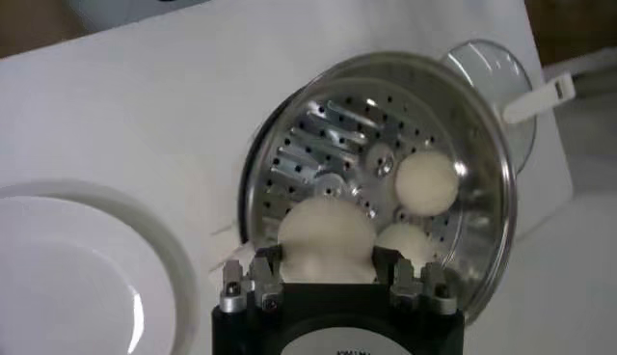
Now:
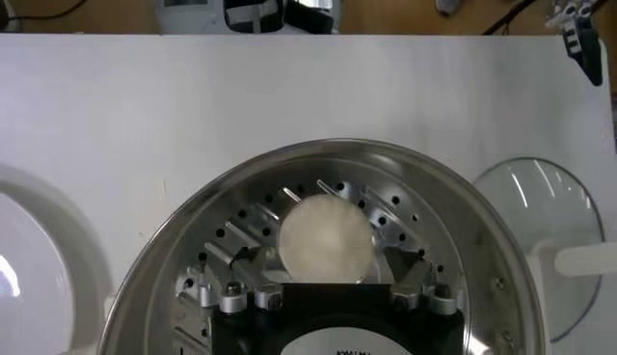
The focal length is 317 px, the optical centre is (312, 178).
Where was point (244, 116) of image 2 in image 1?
[235, 75]
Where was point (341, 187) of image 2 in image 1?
[349, 100]
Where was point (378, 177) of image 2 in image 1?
[369, 84]
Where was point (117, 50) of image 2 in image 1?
[101, 49]
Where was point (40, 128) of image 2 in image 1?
[66, 140]
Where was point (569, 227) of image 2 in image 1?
[507, 89]
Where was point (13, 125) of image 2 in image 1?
[41, 145]
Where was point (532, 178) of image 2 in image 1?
[473, 59]
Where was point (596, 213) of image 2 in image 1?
[523, 72]
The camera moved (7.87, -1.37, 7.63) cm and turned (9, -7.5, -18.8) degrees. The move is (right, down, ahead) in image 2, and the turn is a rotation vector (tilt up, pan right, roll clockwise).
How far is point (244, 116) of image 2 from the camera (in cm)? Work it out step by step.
In image 1: (235, 75)
Lens distortion: small
Corrected for the turn = (235, 75) rotated by (-9, 7.5, 18.8) degrees = (306, 117)
Shift in x = 306 - 244 = 62 px
Pixels from centre = 306 - 312 = -6 px
Depth = (focal length * move right - pixels from centre * move ahead) / shift = (317 * 7.87 - (-6) * 7.63) / 62 = (2494.79 - (-45.78)) / 62 = 2540.57 / 62 = 41.0 cm
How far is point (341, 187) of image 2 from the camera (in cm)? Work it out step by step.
In image 1: (349, 100)
Lens distortion: small
Corrected for the turn = (349, 100) rotated by (-9, 7.5, 18.8) degrees = (405, 172)
Shift in x = 405 - 341 = 64 px
Pixels from centre = 405 - 312 = 93 px
Depth = (focal length * move right - pixels from centre * move ahead) / shift = (317 * 7.87 - 93 * 7.63) / 64 = (2494.79 - 709.59) / 64 = 1785.2 / 64 = 27.9 cm
